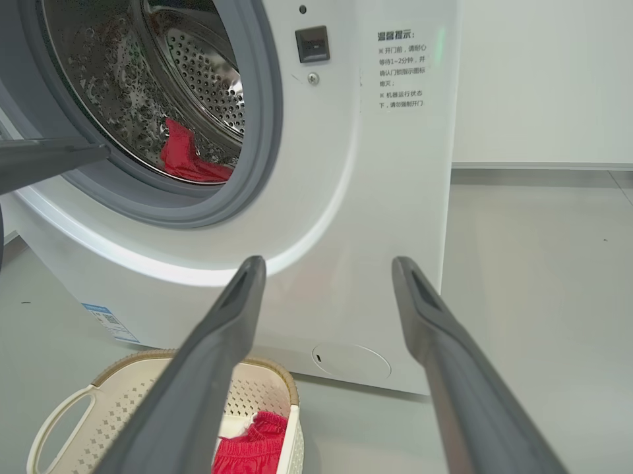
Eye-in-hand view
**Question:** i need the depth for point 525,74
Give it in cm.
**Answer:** About 65.8 cm.

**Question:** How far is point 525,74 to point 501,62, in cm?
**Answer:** About 5.6 cm.

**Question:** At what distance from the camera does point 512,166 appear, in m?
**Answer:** About 0.801 m.

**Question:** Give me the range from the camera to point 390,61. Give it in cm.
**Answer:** About 18.9 cm.

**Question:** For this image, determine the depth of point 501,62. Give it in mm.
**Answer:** About 658 mm.

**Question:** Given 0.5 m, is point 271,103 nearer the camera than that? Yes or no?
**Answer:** Yes.

